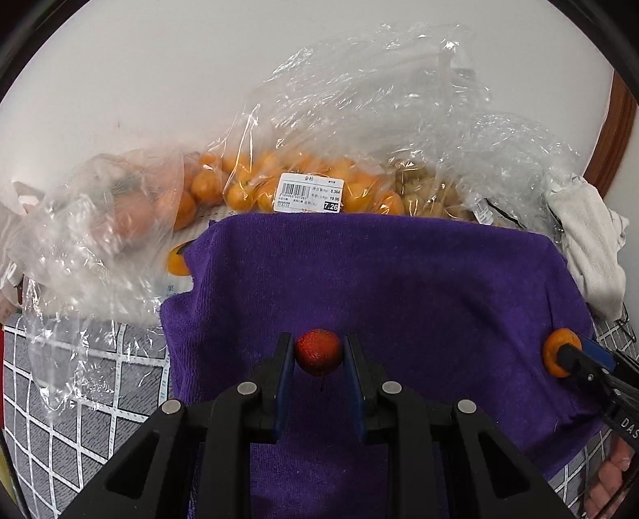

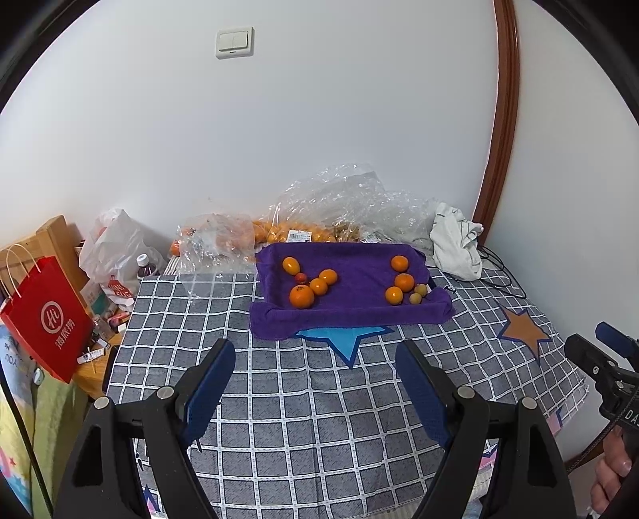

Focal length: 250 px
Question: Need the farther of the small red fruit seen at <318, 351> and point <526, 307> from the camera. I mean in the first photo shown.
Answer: point <526, 307>

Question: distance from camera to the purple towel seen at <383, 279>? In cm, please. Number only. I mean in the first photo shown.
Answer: 17.6

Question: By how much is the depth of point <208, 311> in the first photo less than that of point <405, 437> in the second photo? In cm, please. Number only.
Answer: 13.4

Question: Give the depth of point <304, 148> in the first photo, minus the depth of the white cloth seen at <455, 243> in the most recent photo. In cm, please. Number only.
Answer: -29.1

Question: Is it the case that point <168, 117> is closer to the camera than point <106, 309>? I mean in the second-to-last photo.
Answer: No.

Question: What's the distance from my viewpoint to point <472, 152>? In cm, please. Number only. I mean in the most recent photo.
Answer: 58.7

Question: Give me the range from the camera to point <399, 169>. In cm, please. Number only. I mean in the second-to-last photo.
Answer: 23.7

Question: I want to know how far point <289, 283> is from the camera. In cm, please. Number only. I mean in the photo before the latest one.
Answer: 16.3

